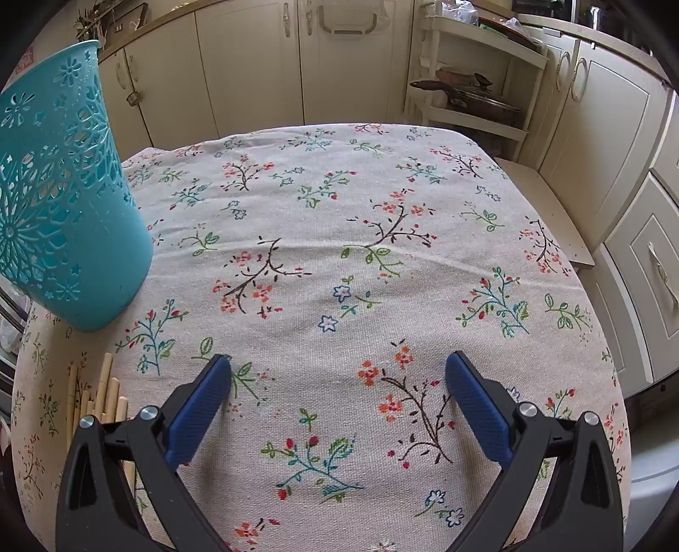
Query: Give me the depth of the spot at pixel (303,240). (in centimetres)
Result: 15.7 centimetres, roughly.
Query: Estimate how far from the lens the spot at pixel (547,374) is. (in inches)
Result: It's about 4.0 inches away.
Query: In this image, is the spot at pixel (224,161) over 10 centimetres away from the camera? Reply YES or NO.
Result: YES.
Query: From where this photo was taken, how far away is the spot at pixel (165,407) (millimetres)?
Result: Around 67 millimetres.
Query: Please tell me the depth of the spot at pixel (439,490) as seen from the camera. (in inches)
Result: Depth: 3.1 inches.
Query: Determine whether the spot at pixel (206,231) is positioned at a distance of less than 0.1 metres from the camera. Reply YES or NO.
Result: NO.
